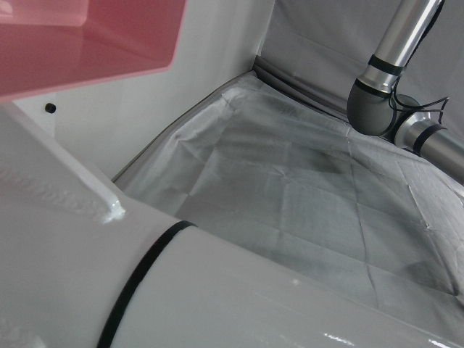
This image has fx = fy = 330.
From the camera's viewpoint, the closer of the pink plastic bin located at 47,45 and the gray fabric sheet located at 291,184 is the pink plastic bin.
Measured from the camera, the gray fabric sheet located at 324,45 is 125.1 cm away.
